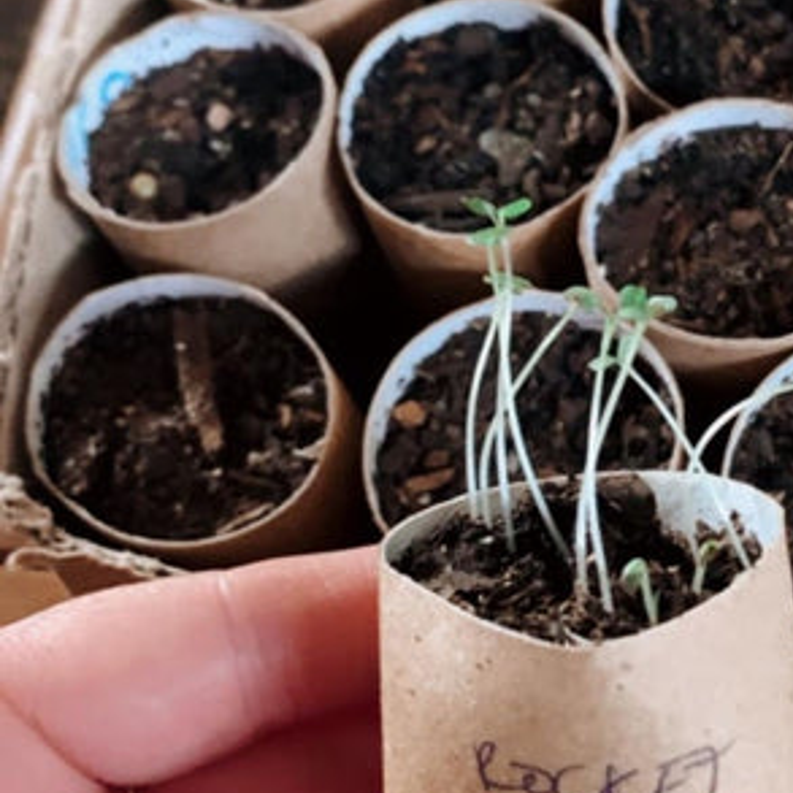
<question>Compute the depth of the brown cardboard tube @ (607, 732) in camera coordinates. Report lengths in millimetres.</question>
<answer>286 mm</answer>
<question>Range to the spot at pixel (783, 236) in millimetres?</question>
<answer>389 mm</answer>
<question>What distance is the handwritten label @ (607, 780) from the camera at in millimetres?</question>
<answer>290 mm</answer>
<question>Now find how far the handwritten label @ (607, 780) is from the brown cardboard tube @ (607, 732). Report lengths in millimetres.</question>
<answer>7 mm</answer>
